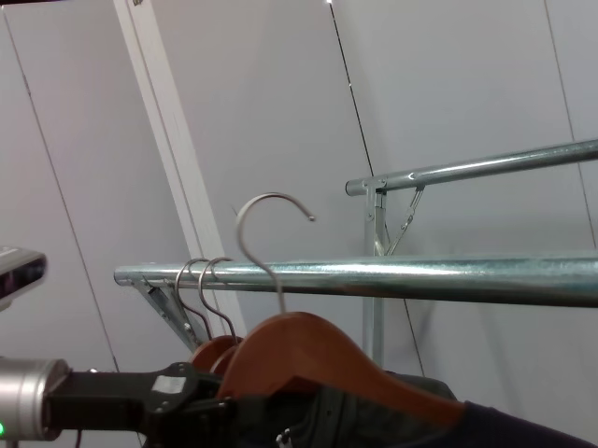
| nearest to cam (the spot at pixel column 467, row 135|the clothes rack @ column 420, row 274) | clothes rack @ column 420, row 274 |
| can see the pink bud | N |
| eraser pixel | Not found |
